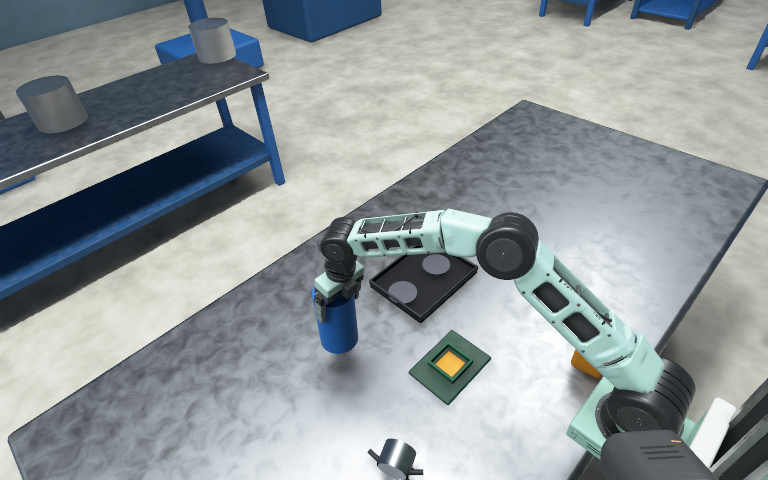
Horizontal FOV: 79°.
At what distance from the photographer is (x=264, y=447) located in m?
1.13

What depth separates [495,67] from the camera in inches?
184.47

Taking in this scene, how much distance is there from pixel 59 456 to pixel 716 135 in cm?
433.3

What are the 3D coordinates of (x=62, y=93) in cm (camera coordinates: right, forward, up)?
(-159.1, 230.7, 72.5)

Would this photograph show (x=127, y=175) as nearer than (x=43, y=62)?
Yes

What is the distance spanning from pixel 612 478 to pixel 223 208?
3.08m

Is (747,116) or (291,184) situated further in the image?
(747,116)

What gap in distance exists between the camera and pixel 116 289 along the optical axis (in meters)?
2.72

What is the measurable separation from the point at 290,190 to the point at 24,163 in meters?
1.53

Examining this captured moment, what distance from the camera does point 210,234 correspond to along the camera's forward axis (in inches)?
119.41

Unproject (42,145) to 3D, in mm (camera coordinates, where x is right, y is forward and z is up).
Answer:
(-1720, 2347, 476)

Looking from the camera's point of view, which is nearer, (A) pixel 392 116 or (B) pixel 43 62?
(A) pixel 392 116

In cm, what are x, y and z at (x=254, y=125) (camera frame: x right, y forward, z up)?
(-113.2, 407.4, 100.1)

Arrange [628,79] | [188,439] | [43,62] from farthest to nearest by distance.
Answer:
[43,62] → [628,79] → [188,439]

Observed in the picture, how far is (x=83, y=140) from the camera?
2362 mm

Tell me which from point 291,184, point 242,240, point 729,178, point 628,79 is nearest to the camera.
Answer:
point 729,178

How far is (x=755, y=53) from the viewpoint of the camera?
13.929ft

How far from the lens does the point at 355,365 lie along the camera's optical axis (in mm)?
1285

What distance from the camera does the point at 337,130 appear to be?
3932 mm

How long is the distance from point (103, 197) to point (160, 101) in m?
0.78

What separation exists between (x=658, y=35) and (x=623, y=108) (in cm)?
184.3

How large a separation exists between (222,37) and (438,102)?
1.99 metres

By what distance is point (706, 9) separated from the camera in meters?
5.57
